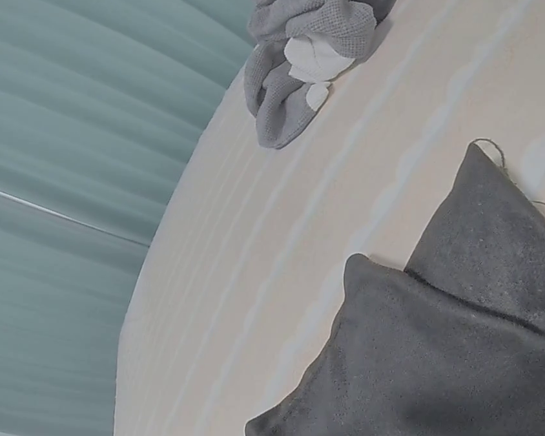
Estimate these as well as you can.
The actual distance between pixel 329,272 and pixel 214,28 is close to 147.9 cm.
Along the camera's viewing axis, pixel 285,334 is 22.1 cm out.
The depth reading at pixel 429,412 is 9.4 cm.
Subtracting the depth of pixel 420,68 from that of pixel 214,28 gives 118.3 cm.
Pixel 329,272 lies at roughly 20.4 cm from the camera.
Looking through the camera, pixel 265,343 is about 24.1 cm away.
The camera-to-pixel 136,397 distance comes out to 67.6 cm.
